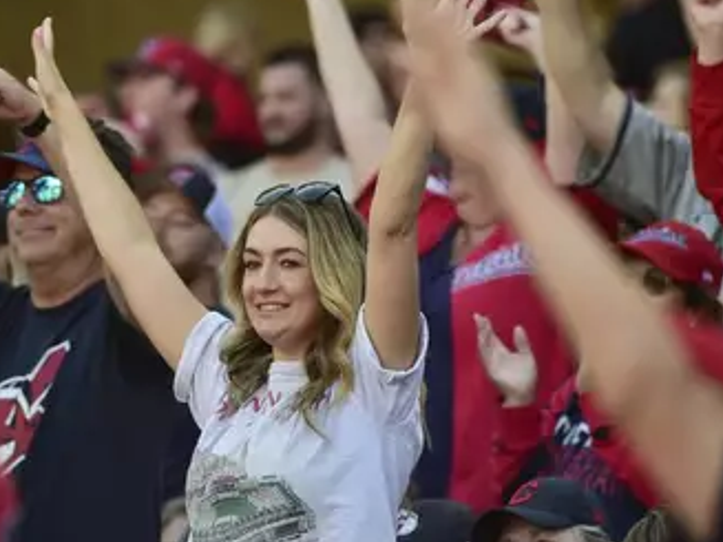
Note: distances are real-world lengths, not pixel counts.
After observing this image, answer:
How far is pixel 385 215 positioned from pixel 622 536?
284 centimetres

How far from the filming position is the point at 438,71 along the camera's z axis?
27.6 feet

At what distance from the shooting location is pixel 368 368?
39.3ft

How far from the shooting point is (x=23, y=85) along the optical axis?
46.8 feet

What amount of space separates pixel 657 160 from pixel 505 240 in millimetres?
457

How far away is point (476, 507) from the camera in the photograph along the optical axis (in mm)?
15198

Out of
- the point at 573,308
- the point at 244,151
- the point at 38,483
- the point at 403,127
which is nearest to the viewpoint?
the point at 573,308

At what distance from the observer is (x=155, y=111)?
2233 centimetres

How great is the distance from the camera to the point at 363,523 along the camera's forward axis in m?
11.9

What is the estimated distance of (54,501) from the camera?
13.8 m

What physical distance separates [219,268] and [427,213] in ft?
2.08

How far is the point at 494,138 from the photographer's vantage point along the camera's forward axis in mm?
8295

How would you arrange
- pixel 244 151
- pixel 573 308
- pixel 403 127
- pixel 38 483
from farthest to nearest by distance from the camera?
pixel 244 151, pixel 38 483, pixel 403 127, pixel 573 308

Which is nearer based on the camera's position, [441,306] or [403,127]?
[403,127]

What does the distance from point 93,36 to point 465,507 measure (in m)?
15.2

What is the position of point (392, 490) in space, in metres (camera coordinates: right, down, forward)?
(0.06, 0.42, 12.02)

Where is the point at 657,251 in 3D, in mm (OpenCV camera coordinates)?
(671, -45, 14338)

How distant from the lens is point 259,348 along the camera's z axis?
12.4 meters

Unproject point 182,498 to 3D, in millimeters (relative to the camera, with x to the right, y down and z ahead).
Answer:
(-406, 516, 14324)

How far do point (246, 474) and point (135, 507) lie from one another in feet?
6.88

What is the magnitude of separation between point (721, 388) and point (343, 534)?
157 inches
